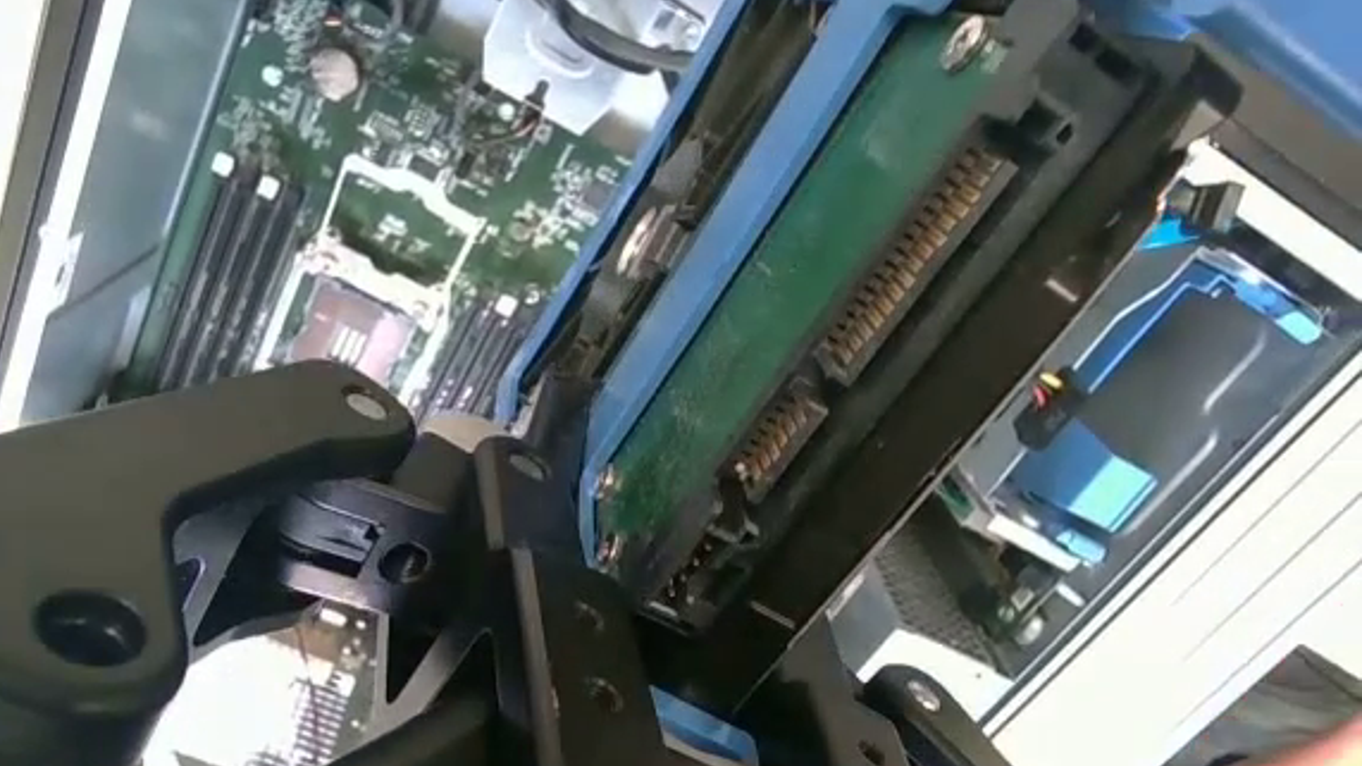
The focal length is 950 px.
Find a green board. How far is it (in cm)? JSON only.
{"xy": [881, 156], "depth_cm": 9.6}
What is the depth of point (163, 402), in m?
0.091
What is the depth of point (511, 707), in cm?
8.2
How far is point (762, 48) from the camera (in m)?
0.139
